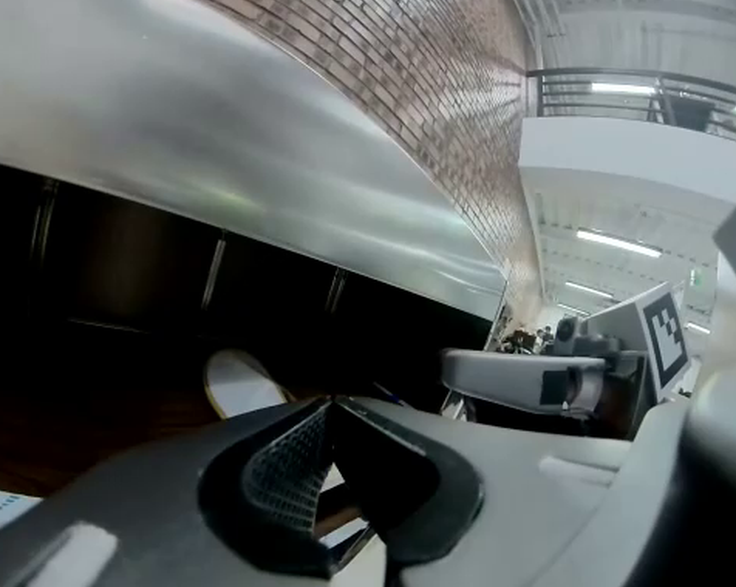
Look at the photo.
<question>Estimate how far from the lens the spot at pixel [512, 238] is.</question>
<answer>Roughly 228.0 cm.</answer>
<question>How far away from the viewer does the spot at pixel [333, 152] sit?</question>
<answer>Roughly 9.7 cm from the viewpoint.</answer>
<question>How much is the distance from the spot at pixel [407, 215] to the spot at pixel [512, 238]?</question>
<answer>I'd say 265.2 cm.</answer>
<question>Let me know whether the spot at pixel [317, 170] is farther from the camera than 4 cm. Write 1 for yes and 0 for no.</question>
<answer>1</answer>
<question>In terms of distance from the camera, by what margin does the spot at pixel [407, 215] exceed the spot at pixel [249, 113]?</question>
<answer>I'd say 8.0 cm.</answer>
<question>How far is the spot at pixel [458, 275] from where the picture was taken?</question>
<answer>About 23.1 cm.</answer>
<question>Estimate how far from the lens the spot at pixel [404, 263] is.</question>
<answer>15.9 cm.</answer>
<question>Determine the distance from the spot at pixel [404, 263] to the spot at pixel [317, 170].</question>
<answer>Roughly 8.7 cm in a straight line.</answer>
